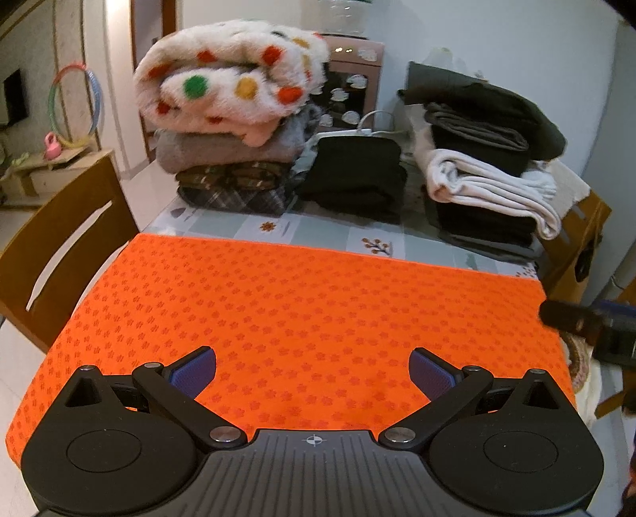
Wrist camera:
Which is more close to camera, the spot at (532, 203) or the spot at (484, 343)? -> The nearer one is the spot at (484, 343).
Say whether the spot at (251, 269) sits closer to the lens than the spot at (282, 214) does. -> yep
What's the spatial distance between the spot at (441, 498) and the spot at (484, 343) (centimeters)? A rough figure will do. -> Looks like 41 centimetres.
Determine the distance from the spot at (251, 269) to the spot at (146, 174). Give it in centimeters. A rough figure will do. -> Best guess: 263 centimetres.
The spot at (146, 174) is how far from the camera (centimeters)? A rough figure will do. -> The camera is 239 centimetres from the spot at (146, 174).
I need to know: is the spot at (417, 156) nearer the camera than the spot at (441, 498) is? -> nope
